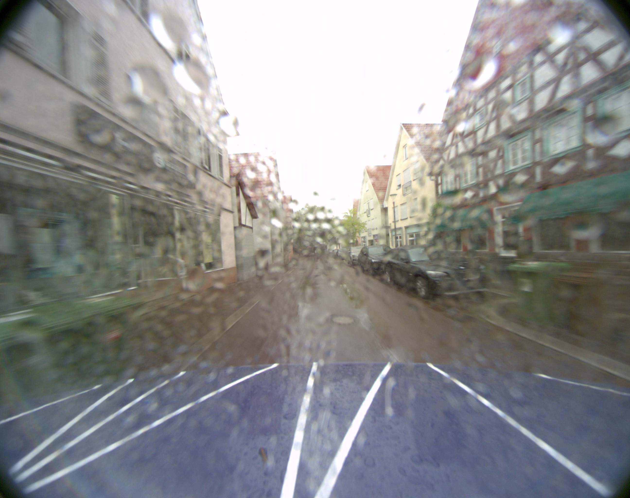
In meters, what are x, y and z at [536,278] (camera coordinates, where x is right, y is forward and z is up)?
(3.54, 3.56, -0.43)

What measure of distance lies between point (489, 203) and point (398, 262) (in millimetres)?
6422

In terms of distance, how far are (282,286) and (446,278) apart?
6.70m

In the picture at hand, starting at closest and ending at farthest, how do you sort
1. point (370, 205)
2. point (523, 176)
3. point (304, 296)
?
point (304, 296)
point (523, 176)
point (370, 205)

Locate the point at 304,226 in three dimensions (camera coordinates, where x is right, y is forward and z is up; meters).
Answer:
(-2.68, 49.90, 5.67)

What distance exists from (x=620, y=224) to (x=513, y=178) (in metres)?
13.0

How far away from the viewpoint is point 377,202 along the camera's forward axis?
28226 millimetres

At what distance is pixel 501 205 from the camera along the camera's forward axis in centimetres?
1005

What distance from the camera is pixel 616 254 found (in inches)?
257

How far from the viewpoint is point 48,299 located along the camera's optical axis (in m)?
3.93

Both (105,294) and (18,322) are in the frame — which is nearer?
(18,322)

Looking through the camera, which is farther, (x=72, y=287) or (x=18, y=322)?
(x=72, y=287)

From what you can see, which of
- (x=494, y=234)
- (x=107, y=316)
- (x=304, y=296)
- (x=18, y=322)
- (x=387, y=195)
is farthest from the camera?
(x=387, y=195)

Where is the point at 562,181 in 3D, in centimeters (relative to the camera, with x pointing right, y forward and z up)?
(854, 768, 243)

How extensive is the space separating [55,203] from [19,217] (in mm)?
2555

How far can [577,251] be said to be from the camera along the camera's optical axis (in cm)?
745

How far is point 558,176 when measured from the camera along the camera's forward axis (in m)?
7.76

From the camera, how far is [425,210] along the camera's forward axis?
55.3 feet

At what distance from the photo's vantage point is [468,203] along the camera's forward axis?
11.8 meters

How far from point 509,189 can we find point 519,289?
7.92 m

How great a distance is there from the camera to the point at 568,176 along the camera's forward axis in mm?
7476

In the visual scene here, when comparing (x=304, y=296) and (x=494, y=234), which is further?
(x=494, y=234)

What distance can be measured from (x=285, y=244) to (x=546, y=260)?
21430 mm
